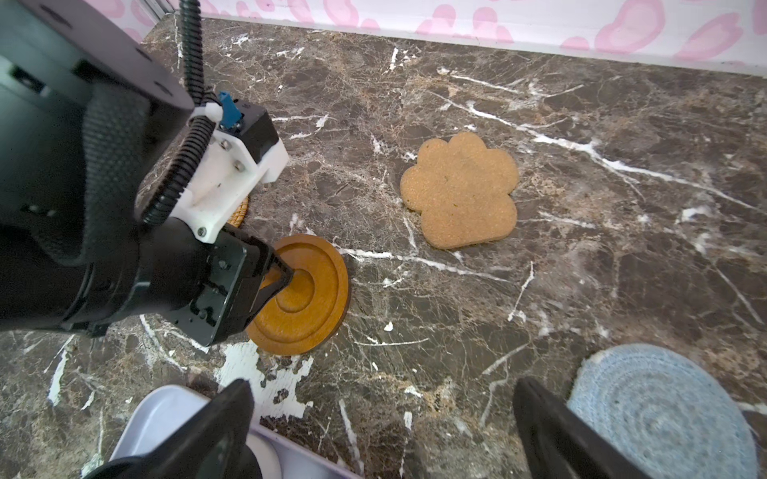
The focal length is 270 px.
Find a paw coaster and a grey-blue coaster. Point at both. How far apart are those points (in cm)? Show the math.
Paw coaster: pixel (460, 191), depth: about 27.2 cm
Grey-blue coaster: pixel (664, 414), depth: about 18.7 cm
Gap across the image: about 19.8 cm
Depth gap = 27.2 - 18.7 = 8.5 cm
Straight-line distance = sqrt(gap across the image^2 + depth gap^2) = sqrt(19.8^2 + 8.5^2) = 21.5 cm
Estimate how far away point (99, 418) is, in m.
0.26
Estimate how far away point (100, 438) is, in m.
0.25
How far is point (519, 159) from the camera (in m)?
0.28
